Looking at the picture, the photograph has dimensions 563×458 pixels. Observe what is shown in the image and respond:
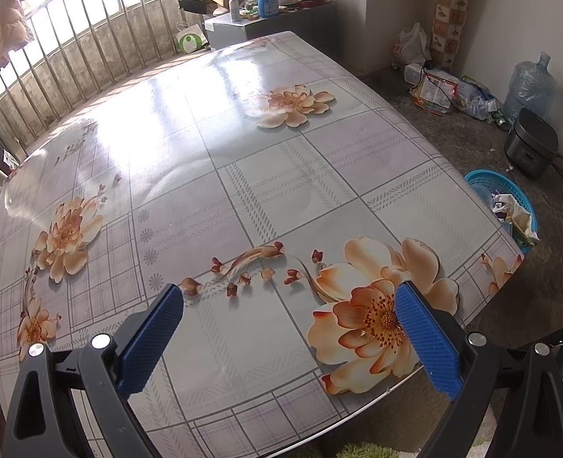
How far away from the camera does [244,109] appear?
31.0 centimetres

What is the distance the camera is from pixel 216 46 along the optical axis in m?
1.023

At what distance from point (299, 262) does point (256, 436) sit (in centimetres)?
12.9

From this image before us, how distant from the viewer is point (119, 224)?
233mm

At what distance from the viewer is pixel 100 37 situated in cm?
130.8

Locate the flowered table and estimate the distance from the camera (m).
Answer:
[244,179], 0.244 m

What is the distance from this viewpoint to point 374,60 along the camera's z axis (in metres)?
1.194

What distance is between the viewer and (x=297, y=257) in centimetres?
19.8

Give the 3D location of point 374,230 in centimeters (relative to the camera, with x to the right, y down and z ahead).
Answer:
(7.3, 0.2, 20.1)

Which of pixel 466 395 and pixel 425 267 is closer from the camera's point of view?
pixel 466 395

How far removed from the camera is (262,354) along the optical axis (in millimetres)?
160

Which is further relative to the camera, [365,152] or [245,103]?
[245,103]

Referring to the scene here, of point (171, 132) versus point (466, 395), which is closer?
point (466, 395)

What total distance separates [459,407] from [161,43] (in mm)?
2509

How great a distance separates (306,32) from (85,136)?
1.070 meters

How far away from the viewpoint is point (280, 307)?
0.582 feet

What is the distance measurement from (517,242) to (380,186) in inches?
19.41

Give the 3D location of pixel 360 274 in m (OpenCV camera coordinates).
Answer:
(0.056, 0.033, 0.183)
